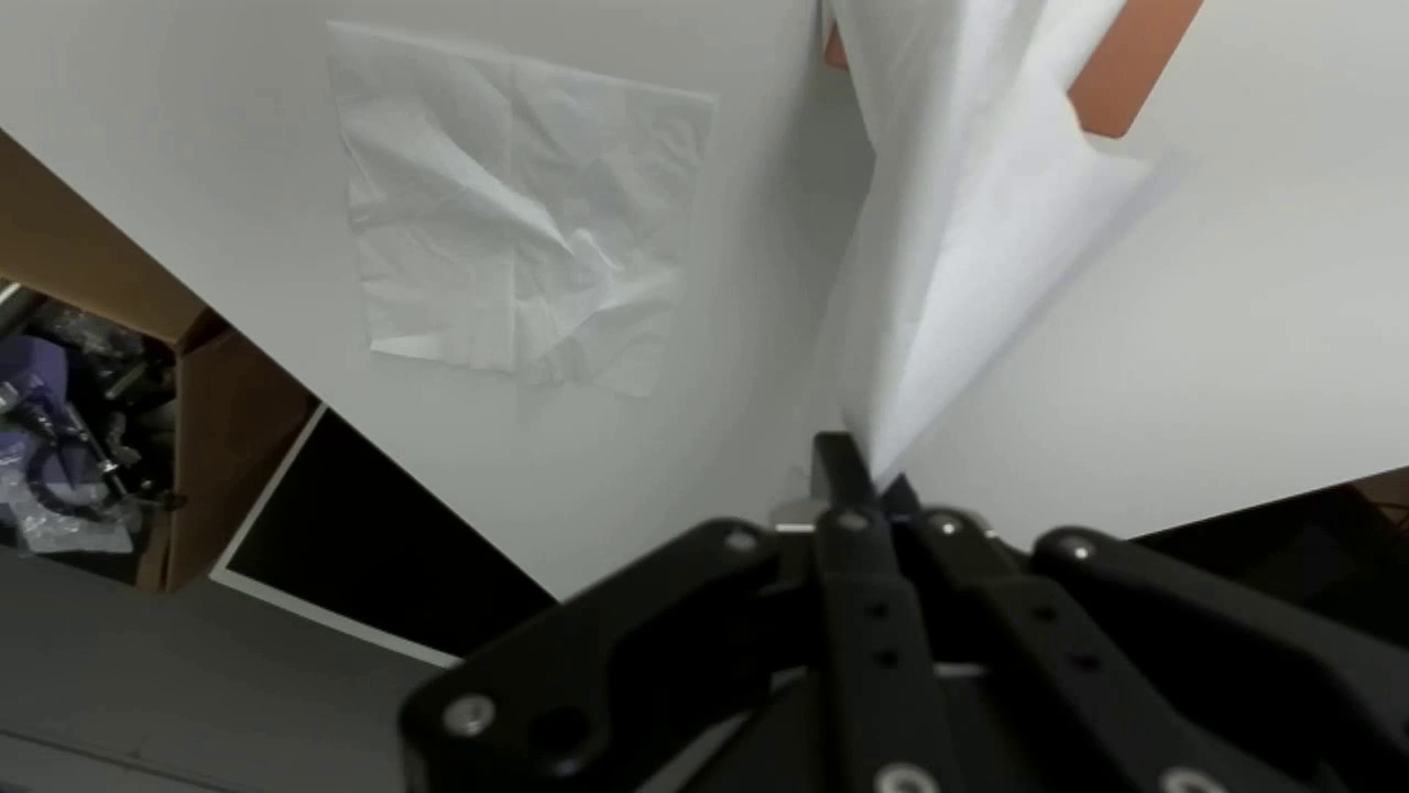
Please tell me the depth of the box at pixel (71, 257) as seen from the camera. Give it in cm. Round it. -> approx. 88 centimeters
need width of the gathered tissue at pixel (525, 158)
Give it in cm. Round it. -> approx. 20 centimeters
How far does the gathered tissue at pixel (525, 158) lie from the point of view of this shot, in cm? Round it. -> approx. 46 centimeters
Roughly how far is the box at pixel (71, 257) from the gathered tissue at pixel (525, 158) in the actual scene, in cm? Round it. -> approx. 72 centimeters
